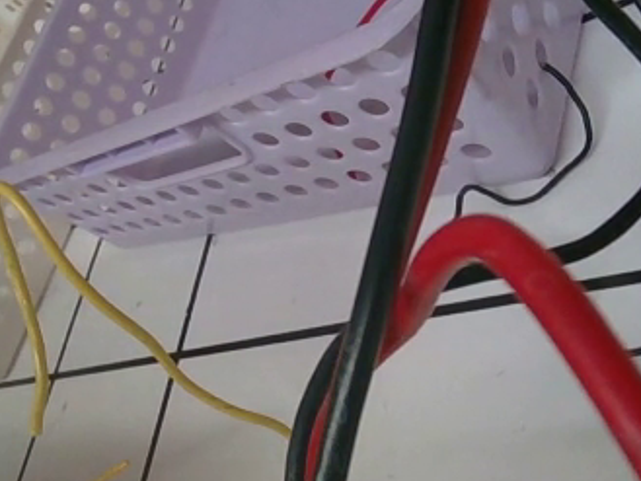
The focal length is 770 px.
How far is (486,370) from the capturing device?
21.6cm

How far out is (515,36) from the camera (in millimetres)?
218

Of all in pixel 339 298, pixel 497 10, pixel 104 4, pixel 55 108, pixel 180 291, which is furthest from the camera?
pixel 104 4

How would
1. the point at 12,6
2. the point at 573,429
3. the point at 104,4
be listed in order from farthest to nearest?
the point at 12,6 > the point at 104,4 > the point at 573,429

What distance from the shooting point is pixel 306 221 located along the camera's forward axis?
30.5cm

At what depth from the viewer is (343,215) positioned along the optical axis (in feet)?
0.955

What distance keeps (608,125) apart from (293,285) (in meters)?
0.123

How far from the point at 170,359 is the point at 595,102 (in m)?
0.186

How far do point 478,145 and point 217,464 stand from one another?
0.142m

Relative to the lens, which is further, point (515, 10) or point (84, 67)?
point (84, 67)

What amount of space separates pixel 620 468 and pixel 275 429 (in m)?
0.118

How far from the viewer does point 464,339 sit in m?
0.227

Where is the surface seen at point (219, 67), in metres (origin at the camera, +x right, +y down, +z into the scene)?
(-0.054, -0.092, 0.418)

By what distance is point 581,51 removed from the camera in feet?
0.835

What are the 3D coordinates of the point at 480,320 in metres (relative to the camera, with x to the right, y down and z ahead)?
(0.047, 0.024, 0.227)

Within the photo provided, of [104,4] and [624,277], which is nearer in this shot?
[624,277]

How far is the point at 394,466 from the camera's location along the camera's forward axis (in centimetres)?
22.0

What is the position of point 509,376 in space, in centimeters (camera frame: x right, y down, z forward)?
(5.2, 3.8, 21.1)

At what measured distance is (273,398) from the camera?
267 mm

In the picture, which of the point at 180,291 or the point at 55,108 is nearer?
the point at 180,291

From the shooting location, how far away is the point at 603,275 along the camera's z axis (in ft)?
0.683

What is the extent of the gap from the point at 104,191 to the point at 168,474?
120 mm

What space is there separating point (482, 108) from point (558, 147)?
0.043 meters
